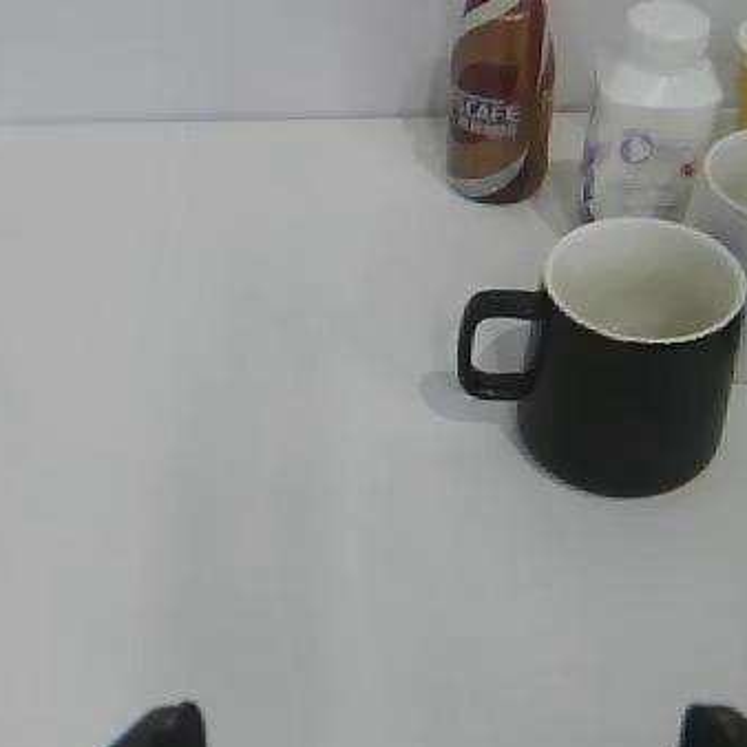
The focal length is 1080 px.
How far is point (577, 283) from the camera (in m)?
0.460
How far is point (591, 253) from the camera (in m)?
0.458
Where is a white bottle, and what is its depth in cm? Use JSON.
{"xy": [659, 89], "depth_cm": 51.1}
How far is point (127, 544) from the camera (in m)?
0.439
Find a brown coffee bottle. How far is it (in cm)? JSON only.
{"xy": [502, 60], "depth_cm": 55.8}
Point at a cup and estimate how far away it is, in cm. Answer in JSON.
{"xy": [619, 392], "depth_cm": 41.7}
